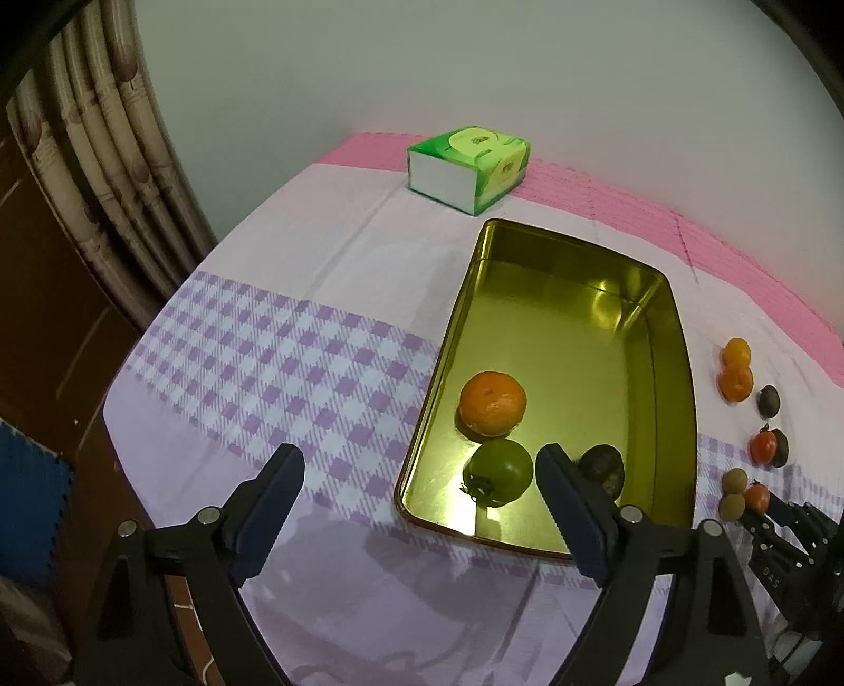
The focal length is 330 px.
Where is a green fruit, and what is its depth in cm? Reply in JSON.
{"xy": [499, 473], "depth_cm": 16.0}
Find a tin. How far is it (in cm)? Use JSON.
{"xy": [675, 380], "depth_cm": 18.6}
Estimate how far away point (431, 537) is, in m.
0.170
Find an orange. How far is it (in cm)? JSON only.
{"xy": [494, 404], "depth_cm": 18.1}
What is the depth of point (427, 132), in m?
0.453
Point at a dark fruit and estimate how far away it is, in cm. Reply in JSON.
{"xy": [604, 467], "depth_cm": 16.1}
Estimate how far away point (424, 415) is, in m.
0.162
